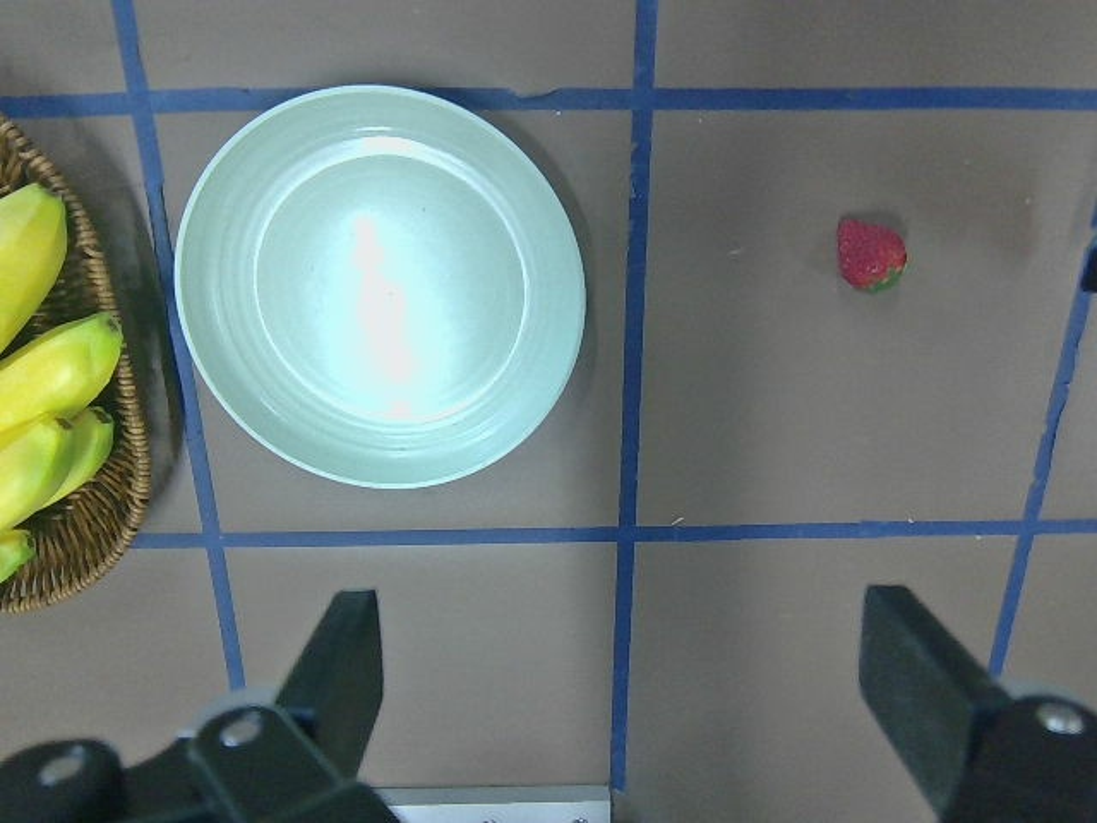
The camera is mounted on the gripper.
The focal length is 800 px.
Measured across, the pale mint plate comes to 20 centimeters.
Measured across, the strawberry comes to 3 centimeters.
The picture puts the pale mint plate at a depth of 41 centimeters.
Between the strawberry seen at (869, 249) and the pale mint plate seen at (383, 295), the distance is 24 centimeters.
